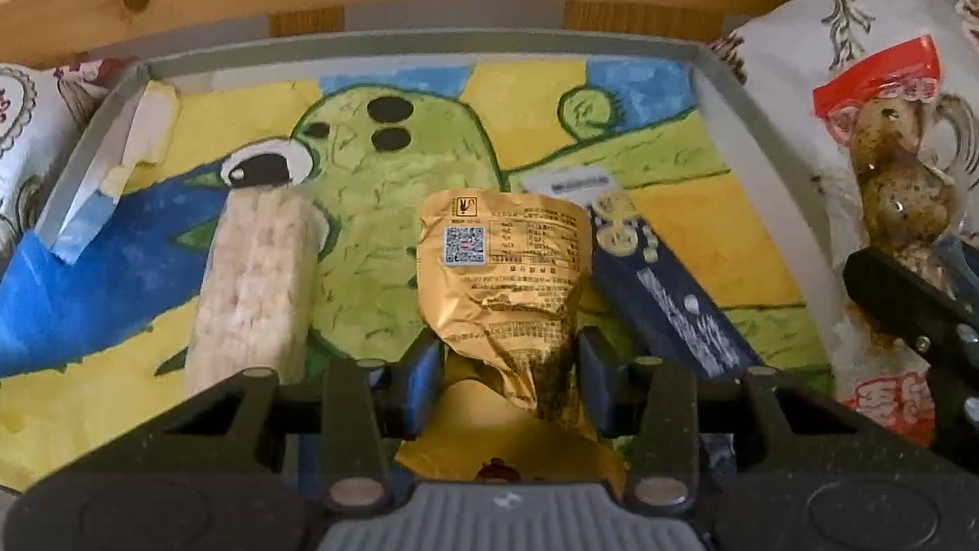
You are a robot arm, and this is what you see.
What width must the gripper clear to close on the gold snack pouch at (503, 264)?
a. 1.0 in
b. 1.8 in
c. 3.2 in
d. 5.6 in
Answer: b. 1.8 in
